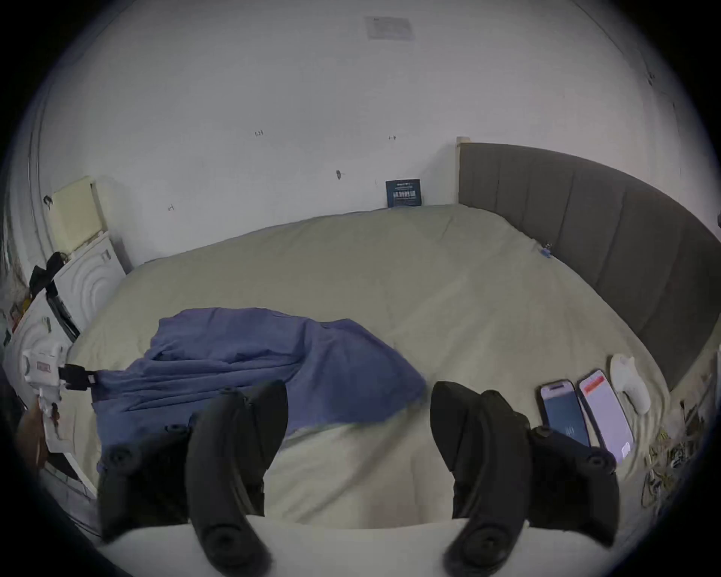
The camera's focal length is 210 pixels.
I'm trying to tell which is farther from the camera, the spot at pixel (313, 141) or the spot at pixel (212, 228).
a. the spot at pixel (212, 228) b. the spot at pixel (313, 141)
a. the spot at pixel (212, 228)
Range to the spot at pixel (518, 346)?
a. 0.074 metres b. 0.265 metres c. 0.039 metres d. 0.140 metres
b. 0.265 metres
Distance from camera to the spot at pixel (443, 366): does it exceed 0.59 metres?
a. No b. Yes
a. No
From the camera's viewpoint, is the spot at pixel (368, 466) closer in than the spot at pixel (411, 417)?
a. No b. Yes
b. Yes
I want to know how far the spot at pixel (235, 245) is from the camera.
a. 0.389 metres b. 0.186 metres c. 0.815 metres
c. 0.815 metres
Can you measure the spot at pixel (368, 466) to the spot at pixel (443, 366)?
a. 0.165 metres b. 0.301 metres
a. 0.165 metres
